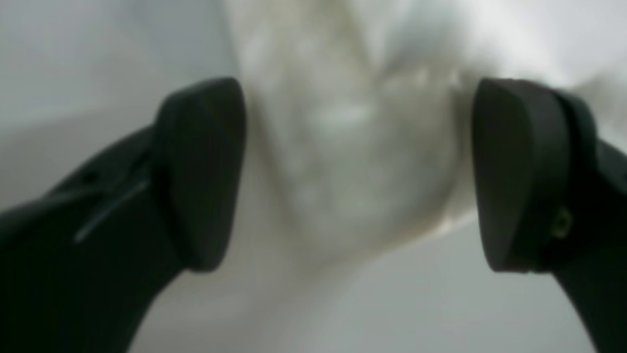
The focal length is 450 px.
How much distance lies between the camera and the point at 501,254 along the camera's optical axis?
85mm

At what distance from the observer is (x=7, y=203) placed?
0.13m

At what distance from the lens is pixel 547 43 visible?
0.11 meters

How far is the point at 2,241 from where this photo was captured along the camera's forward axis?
62mm

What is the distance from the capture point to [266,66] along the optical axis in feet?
0.39

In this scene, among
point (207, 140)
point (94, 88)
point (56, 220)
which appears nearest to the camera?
point (56, 220)

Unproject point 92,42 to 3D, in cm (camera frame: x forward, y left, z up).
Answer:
(12.0, 5.6, 3.5)

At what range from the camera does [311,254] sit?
13.0 cm

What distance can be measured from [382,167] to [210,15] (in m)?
0.06

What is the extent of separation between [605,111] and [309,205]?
0.09m

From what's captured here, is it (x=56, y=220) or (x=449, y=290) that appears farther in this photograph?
(x=449, y=290)

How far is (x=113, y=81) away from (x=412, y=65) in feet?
0.26

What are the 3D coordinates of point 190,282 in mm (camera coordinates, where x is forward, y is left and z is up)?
(133, 33, -29)

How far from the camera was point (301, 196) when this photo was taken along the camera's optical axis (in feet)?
0.41

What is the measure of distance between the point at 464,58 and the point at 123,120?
0.299 ft

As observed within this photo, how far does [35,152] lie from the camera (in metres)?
0.13

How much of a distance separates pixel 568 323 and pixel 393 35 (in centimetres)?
10.0

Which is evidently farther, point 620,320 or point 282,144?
point 282,144

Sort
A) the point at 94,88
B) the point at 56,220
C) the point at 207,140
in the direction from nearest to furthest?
the point at 56,220 < the point at 207,140 < the point at 94,88

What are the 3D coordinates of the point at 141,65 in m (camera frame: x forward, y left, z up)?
(0.121, 0.044, 0.029)

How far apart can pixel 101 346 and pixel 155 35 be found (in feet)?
0.25

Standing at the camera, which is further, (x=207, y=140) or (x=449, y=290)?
(x=449, y=290)

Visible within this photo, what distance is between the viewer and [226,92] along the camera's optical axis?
9.9 centimetres
